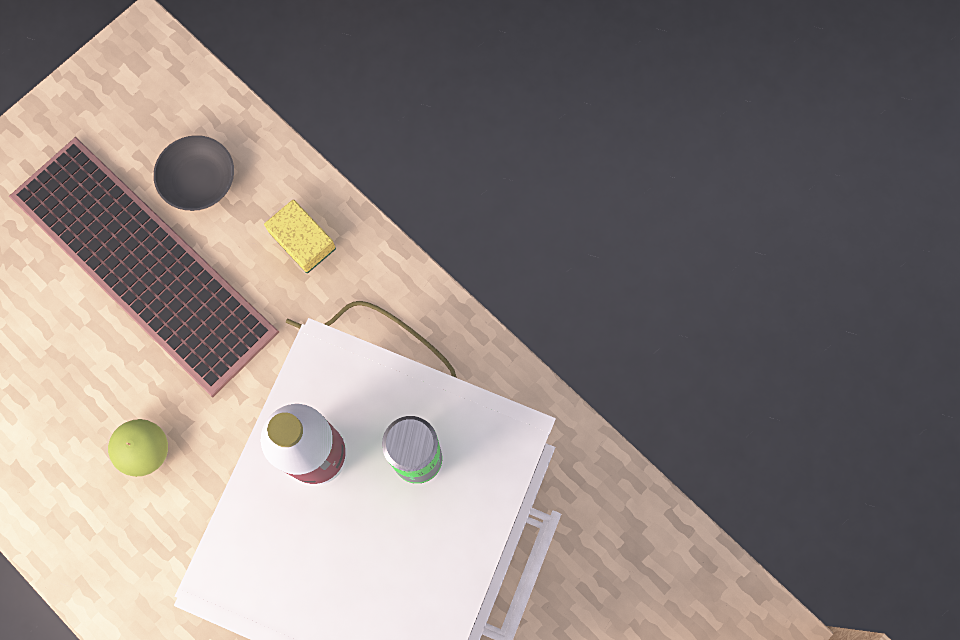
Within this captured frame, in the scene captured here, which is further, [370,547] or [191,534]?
[191,534]

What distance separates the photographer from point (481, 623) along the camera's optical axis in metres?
1.071

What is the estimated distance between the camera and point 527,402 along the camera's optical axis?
1.434m

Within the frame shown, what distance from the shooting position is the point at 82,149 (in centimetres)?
151.2

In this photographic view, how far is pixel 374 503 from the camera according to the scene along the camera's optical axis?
1.082m

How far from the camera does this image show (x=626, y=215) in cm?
244.2

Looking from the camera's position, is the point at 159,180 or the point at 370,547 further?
the point at 159,180

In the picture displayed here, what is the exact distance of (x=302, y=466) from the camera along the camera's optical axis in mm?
953

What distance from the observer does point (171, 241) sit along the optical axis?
147.4 centimetres

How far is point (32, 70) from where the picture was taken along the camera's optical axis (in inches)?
99.71

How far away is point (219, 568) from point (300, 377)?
0.710 feet

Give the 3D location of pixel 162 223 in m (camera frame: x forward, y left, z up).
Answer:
(1.484, 0.462, 0.140)

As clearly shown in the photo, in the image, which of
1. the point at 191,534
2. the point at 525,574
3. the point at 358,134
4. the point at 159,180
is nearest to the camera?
the point at 525,574

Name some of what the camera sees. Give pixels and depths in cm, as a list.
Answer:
- sponge [300, 236]: 145.4 cm
- keyboard [144, 266]: 146.8 cm

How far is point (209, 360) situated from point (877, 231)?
1.684 meters

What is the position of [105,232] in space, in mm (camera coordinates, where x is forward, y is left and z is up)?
(1477, 542, 127)

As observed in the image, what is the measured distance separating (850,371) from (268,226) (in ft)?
4.858

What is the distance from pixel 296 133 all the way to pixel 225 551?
2.296ft
